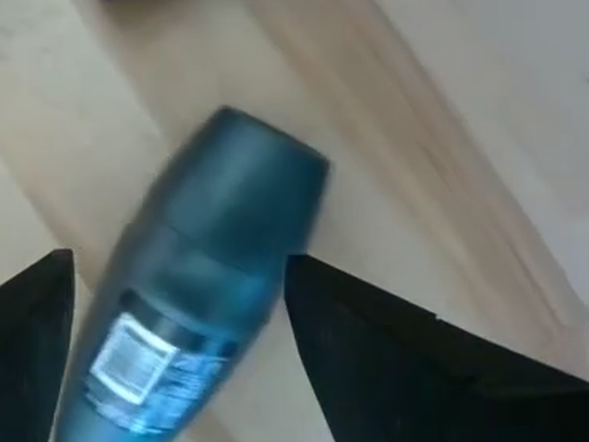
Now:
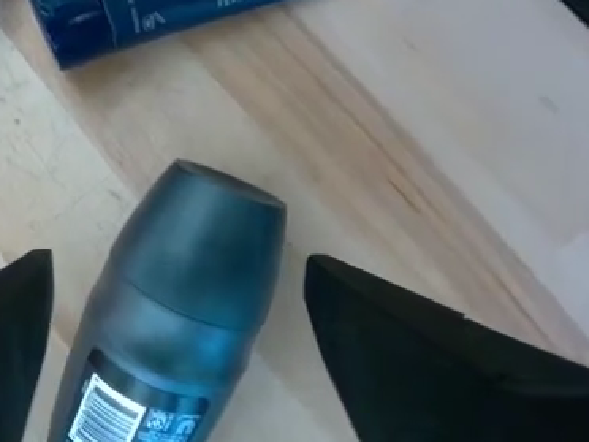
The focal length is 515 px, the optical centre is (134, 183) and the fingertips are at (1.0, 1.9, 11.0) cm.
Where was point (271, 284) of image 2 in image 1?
[308, 236]
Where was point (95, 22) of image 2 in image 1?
out of view
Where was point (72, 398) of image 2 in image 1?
[97, 335]
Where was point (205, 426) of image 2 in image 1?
[228, 369]
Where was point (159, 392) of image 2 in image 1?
[189, 333]
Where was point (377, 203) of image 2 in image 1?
[404, 161]
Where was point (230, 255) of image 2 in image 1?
[273, 205]
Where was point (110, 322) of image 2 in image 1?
[144, 263]
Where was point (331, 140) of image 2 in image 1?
[368, 95]
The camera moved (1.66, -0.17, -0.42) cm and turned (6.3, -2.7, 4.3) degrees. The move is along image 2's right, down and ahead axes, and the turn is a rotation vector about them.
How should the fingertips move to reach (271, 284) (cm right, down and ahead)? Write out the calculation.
Match in image 1: (308, 236)
Lens distortion: small
Corrected for the turn = (308, 236) rotated by (-6.3, 2.7, -4.3) degrees = (344, 281)
Disparity in x = 344 - 271 = 73 px
Pixels from centre = 344 - 134 = 210 px
Depth = (focal length * move right - pixels from centre * move ahead) / disparity = (515 * 1.66 - 210 * (-0.42)) / 73 = (854.9 - (-88.2)) / 73 = 943.1 / 73 = 12.9 cm
Right of the camera = (x - centre x) * depth / focal length = (271 - 134) * 12.9 / 515 = 3.4 cm
Down from the camera = (y - centre y) * depth / focal length = (284 - 183) * 12.9 / 515 = 2.5 cm
From the fingertips = (right, down, depth) - fingertips = (3.4, 2.5, 12.9) - (1.0, 1.9, 11.0) = (2.4, 0.6, 1.9) cm
Would closing now pinch that exact spot? no
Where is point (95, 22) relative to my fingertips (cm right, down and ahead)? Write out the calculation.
Match in image 1: out of view, so can't triangulate
Depth: about 14.8 cm
Right of the camera = (x - centre x) * depth / focal length = (95 - 134) * 14.8 / 515 = -1.1 cm
Down from the camera = (y - centre y) * depth / focal length = (22 - 183) * 14.8 / 515 = -4.6 cm
From the fingertips = (right, down, depth) - fingertips = (-1.1, -4.6, 14.8) - (1.0, 1.9, 11.0) = (-2.1, -6.5, 3.8) cm
Would closing now pinch that exact spot? no
